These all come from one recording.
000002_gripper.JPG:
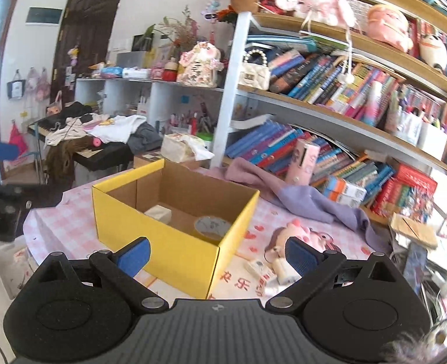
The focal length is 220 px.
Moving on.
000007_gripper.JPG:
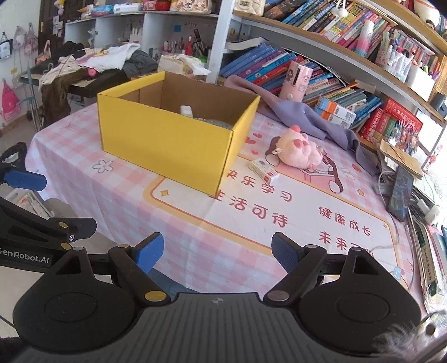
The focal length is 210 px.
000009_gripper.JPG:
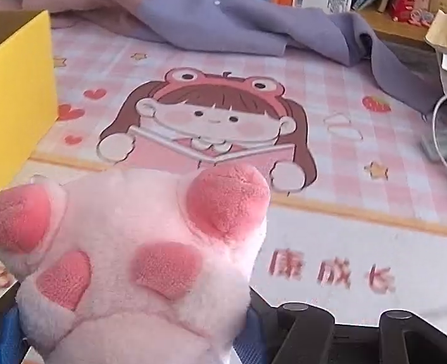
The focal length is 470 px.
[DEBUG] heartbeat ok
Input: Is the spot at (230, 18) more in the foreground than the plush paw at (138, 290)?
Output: No.
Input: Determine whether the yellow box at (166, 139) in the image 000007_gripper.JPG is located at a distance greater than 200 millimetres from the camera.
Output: Yes.
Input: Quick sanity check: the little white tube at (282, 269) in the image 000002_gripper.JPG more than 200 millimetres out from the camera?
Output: Yes.
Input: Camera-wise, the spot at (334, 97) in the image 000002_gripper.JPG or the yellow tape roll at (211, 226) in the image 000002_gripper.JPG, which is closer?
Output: The yellow tape roll at (211, 226) in the image 000002_gripper.JPG.
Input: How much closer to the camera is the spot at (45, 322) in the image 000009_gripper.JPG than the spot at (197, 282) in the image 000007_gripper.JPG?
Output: 244 millimetres.
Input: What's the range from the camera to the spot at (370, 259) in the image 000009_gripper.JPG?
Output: 360 millimetres.
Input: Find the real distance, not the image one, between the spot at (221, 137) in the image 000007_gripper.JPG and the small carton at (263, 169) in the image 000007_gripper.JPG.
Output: 155 millimetres.
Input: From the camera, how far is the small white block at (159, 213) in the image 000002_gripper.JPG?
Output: 442 millimetres.
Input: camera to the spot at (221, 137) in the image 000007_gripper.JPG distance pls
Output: 259 millimetres.
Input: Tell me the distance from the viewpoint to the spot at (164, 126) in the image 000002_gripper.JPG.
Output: 1043 millimetres.
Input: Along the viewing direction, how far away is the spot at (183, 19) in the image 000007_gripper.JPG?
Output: 837 millimetres.
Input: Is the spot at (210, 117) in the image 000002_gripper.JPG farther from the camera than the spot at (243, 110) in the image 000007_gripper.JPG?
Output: Yes.
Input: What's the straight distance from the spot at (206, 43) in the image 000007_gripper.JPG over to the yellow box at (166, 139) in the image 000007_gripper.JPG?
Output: 842 millimetres.
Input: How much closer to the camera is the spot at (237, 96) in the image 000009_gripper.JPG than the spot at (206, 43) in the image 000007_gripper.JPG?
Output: 316 millimetres.
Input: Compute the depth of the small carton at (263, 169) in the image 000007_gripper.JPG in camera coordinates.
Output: 387 millimetres.
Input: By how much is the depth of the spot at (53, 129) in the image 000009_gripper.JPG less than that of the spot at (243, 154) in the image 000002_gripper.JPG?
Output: 398 millimetres.
